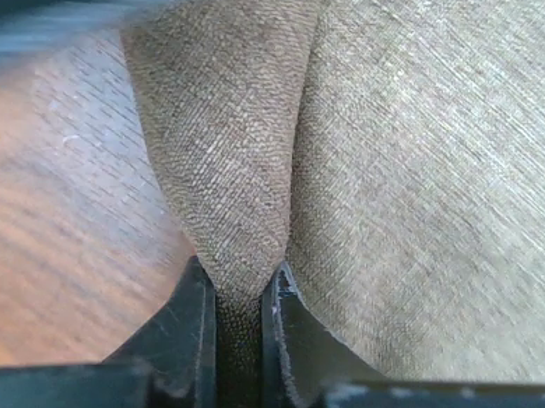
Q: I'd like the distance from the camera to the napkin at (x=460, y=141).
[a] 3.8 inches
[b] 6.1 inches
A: [b]
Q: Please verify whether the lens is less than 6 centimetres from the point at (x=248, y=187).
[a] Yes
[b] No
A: [b]
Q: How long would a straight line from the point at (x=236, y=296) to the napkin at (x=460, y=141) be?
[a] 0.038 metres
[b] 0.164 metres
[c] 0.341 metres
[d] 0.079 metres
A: [d]
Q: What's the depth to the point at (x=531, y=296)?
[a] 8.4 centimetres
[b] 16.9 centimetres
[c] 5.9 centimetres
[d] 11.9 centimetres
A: [b]
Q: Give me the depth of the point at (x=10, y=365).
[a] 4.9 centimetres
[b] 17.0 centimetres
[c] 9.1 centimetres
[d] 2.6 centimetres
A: [b]
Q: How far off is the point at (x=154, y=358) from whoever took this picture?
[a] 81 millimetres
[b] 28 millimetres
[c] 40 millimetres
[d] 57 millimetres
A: [a]
